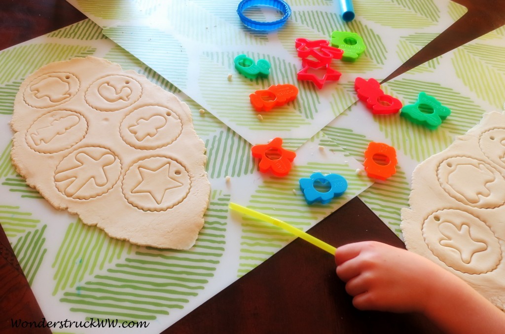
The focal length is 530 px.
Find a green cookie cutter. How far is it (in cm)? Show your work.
Pixel: (426, 111)
Opposite edges: (401, 109), (450, 114)
Size in the image = √((450 - 401)² + (114 - 109)²) = 49 px
Actual size ≈ 5.7 cm
Depth = focal length · actual size / size in the image = 530 · 5.7 / 49 = 61.7 cm
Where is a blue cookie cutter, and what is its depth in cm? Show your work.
Pixel: (324, 180)
Opposite edges: (301, 190), (347, 184)
Size in the image = √((347 - 301)² + (190 - 184)²) = 46 px
Actual size ≈ 4.8 cm
Depth = focal length · actual size / size in the image = 530 · 4.8 / 46 = 55.3 cm
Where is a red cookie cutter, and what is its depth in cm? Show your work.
Pixel: (317, 52)
Opposite edges: (295, 46), (341, 57)
Size in the image = √((341 - 295)² + (57 - 46)²) = 47 px
Actual size ≈ 6.2 cm
Depth = focal length · actual size / size in the image = 530 · 6.2 / 47 = 69.9 cm
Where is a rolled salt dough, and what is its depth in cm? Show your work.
Pixel: (112, 152)
Opposite edges: (24, 81), (203, 223)
Size in the image = √((203 - 24)² + (223 - 81)²) = 228 px
Actual size ≈ 24.2 cm
Depth = focal length · actual size / size in the image = 530 · 24.2 / 228 = 56.3 cm
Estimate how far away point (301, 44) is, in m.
0.696
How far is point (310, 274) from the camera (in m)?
0.502
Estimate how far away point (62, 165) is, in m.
0.551
